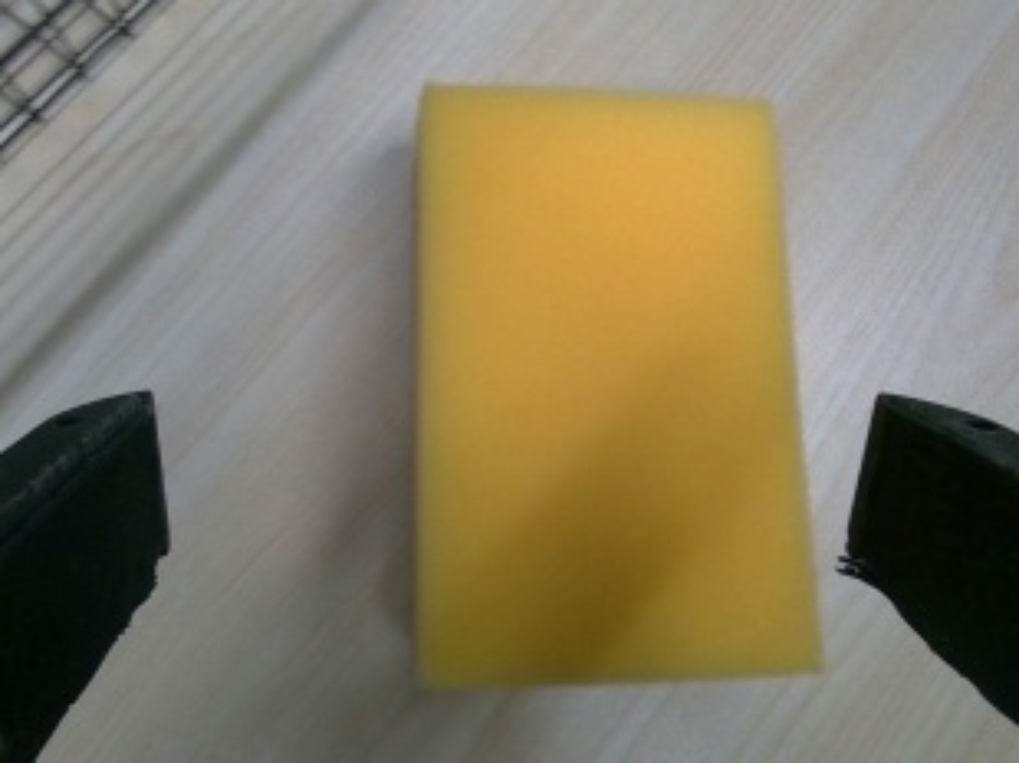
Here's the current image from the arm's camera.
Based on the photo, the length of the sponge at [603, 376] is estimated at 106 mm.
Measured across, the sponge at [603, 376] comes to 69 mm.
